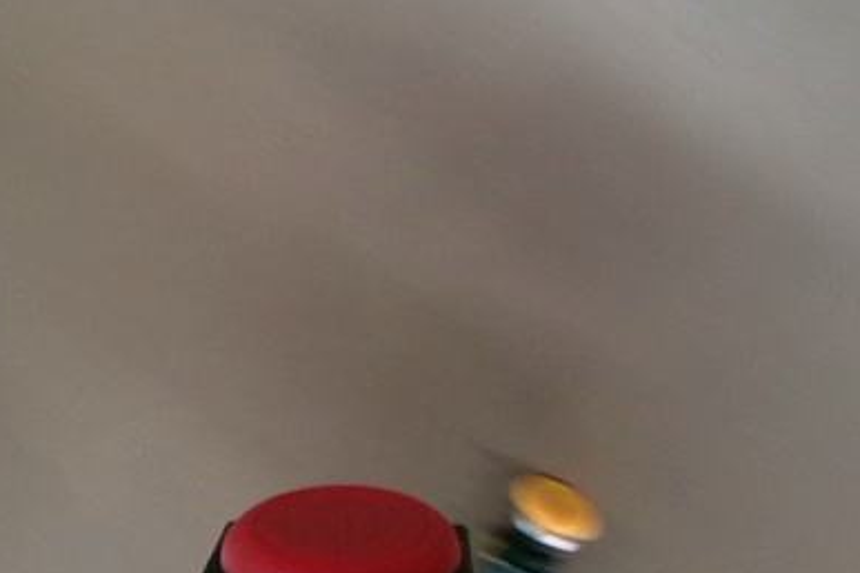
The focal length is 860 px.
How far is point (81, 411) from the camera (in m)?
0.509
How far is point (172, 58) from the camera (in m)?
0.439
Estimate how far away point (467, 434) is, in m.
0.454
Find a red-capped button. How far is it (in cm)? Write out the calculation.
Location: (341, 560)
Edge pixels: (225, 569), (458, 555)
Size in the image = sqrt((458 - 225)^2 + (569 - 555)^2) = 233 px
Actual size ≈ 3.8 cm
Distance = focal length * actual size / size in the image = 860 * 3.8 / 233 = 14.0 cm
